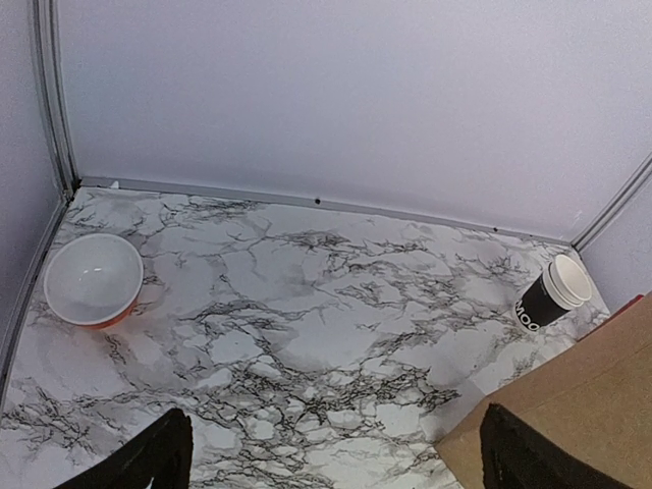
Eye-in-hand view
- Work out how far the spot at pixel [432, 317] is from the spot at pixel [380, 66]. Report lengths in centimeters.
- They're about 36.1cm apart.
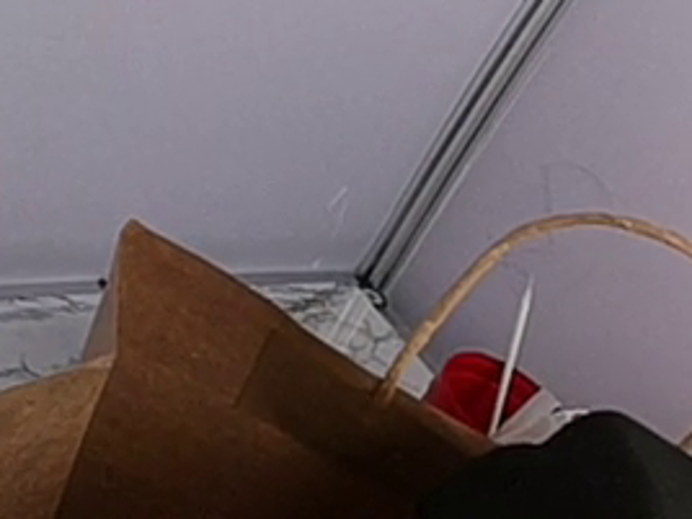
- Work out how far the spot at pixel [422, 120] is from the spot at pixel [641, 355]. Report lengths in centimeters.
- They're about 33.1cm apart.
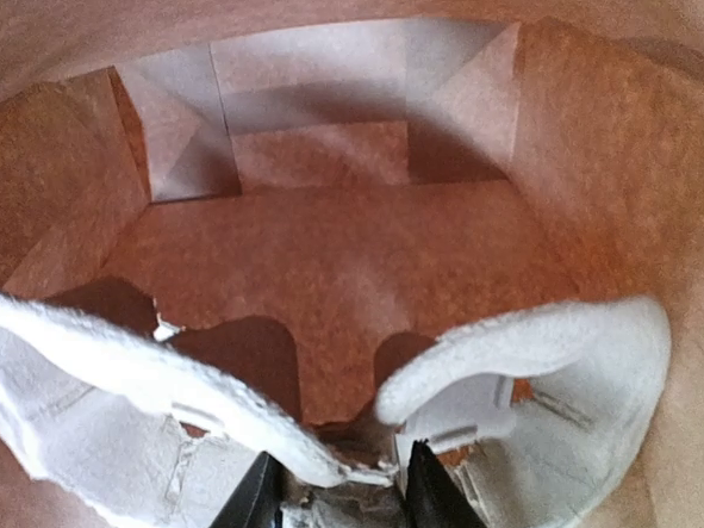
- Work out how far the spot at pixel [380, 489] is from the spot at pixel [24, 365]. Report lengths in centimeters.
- They're about 9.3cm apart.
